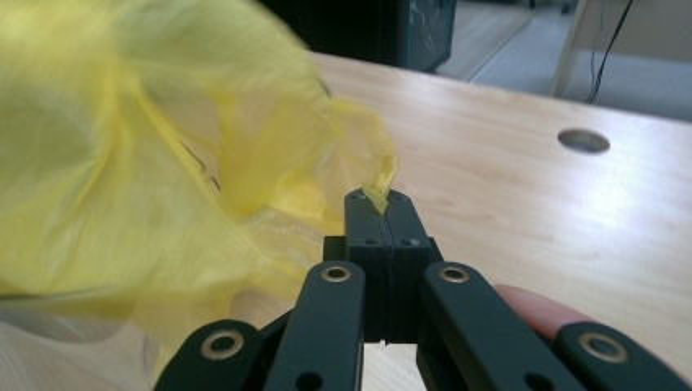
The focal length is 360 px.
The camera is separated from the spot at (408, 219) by 9 cm.
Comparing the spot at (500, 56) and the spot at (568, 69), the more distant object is the spot at (500, 56).
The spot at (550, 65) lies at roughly 195 cm from the camera.
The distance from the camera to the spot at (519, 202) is 32 cm.
